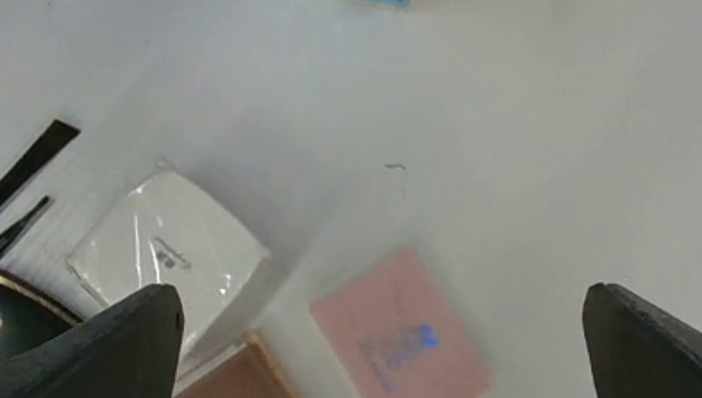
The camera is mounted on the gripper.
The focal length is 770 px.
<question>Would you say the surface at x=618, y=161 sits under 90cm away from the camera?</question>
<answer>Yes.</answer>
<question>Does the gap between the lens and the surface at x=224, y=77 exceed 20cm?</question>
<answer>Yes.</answer>
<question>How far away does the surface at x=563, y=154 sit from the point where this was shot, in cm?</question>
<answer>Approx. 37.7cm.</answer>
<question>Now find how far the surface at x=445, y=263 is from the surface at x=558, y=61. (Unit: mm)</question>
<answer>Approx. 121mm.</answer>
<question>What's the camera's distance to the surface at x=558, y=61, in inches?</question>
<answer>Approx. 15.2in.</answer>
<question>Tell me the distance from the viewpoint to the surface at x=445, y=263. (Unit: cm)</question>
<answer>Approx. 35.5cm.</answer>
